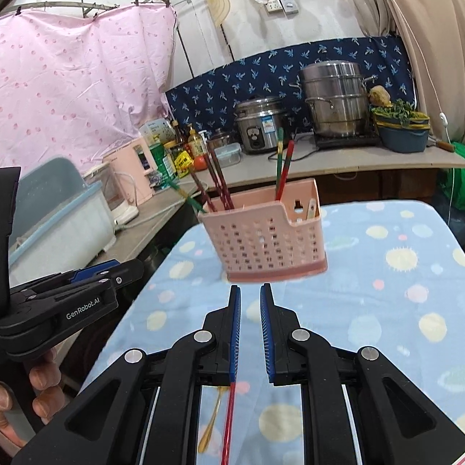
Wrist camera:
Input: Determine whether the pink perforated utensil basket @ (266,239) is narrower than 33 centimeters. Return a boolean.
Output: true
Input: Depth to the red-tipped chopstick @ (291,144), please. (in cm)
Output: 30.5
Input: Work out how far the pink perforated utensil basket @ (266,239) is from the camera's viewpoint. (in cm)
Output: 34.3
